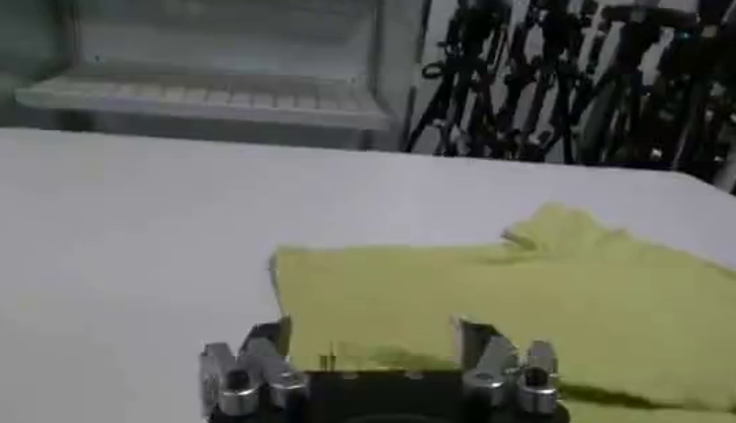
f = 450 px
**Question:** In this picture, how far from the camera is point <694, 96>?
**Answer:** 1.482m.

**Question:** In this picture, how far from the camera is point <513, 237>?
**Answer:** 0.538m.

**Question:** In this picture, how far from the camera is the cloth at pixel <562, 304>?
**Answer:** 0.430m.

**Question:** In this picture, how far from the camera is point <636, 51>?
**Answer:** 1.427m.

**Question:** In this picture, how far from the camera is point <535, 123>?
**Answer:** 1.494m.

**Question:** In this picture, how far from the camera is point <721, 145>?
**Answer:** 1.491m.

